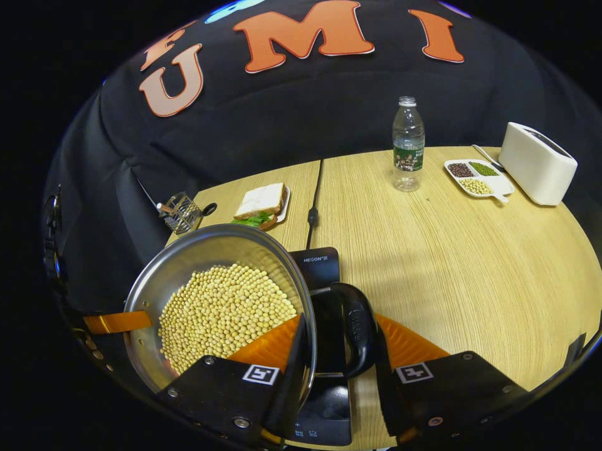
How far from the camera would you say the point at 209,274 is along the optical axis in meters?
0.234

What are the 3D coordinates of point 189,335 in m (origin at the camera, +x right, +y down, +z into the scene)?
(-0.141, 0.143, 0.177)

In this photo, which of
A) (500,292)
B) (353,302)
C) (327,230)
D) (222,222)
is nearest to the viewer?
(353,302)

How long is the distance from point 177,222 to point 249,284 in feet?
1.061

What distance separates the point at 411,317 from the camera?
0.655ft

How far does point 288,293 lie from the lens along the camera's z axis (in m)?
0.183

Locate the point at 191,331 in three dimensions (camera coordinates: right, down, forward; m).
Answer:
(-0.138, 0.139, 0.181)

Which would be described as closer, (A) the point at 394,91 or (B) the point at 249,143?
(A) the point at 394,91

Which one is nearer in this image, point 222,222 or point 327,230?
point 327,230

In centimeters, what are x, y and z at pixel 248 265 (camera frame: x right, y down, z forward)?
(-6.1, 5.1, 22.1)

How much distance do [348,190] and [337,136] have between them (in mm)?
237

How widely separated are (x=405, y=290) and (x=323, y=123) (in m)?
0.515

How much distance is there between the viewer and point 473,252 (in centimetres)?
22.1

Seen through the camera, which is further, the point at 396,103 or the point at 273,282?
the point at 396,103

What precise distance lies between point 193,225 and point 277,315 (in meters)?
0.376

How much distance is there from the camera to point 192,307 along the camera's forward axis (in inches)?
8.09

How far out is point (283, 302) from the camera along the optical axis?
0.604ft

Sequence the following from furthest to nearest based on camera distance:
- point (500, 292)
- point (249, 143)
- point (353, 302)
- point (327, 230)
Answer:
point (249, 143) > point (327, 230) > point (500, 292) > point (353, 302)

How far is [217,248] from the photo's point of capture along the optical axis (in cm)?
22.2

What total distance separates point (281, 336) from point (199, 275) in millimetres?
180

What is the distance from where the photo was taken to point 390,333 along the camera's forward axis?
3.73 inches

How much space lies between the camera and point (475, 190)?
281mm

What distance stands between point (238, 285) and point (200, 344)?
98 millimetres
